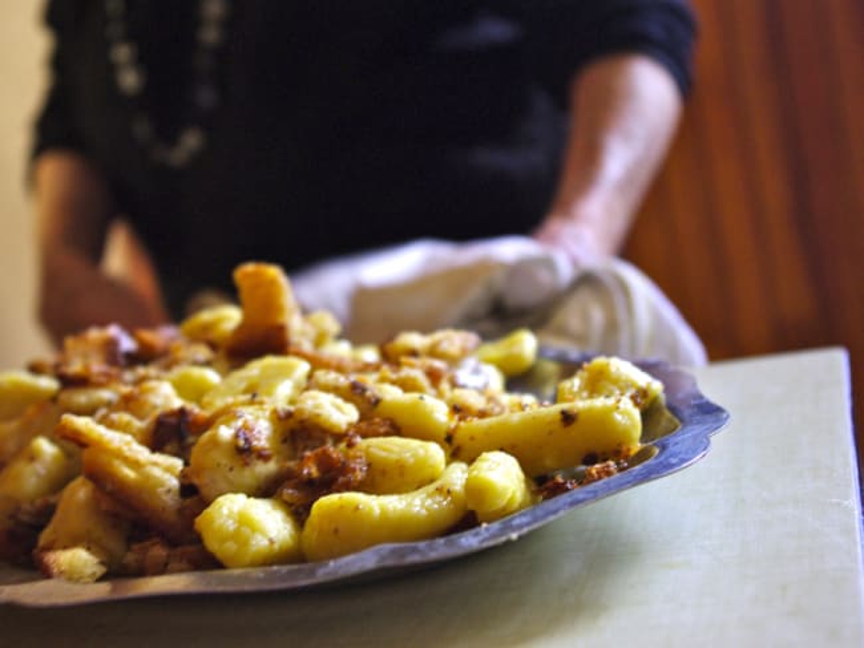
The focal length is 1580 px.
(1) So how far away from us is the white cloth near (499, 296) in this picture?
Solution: around 1.26 m
